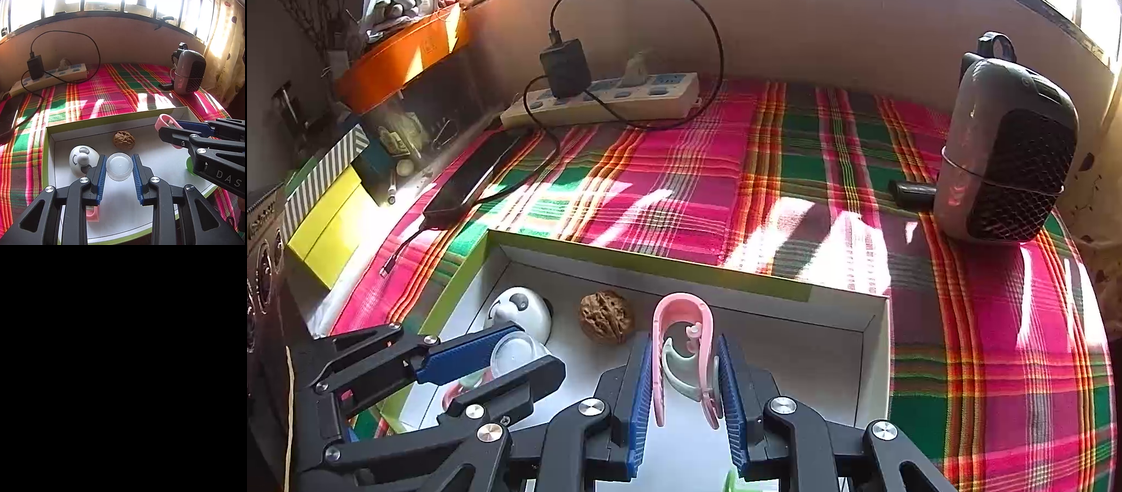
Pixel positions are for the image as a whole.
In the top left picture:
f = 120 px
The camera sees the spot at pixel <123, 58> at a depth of 41.4 cm.
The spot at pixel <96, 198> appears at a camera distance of 6.3 cm.
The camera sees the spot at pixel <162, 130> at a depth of 13.0 cm.
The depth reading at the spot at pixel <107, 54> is 38.1 cm.
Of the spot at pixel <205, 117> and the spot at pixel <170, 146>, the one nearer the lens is the spot at pixel <170, 146>.
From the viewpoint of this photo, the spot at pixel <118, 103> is 23.5 cm away.
